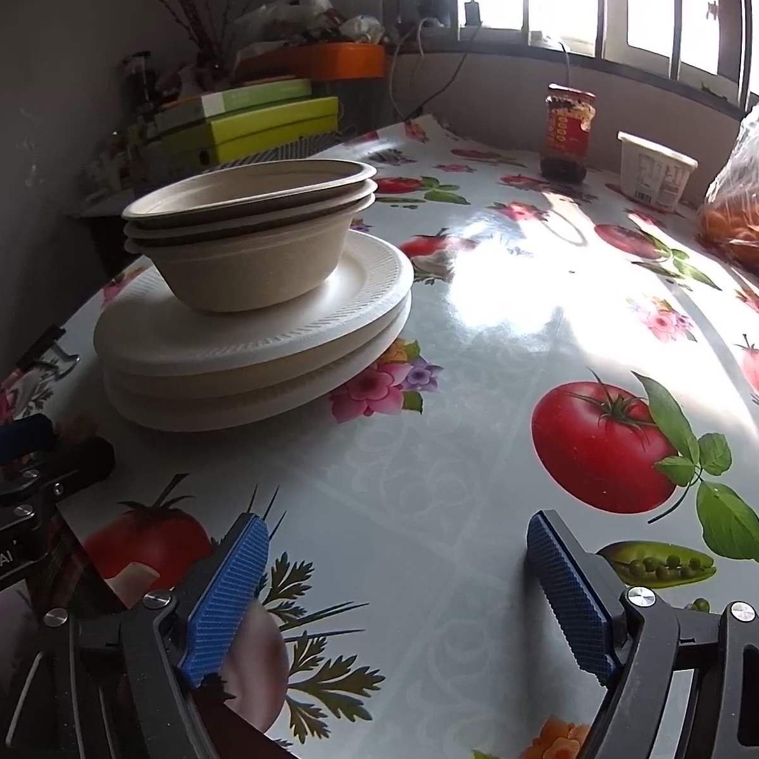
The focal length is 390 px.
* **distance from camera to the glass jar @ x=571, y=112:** 34.7 centimeters
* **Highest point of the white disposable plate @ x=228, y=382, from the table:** 2.8 centimeters
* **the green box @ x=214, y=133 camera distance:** 38.8 centimeters
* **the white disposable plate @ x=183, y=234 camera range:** 12.2 centimeters
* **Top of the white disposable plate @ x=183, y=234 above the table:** 7.6 centimeters
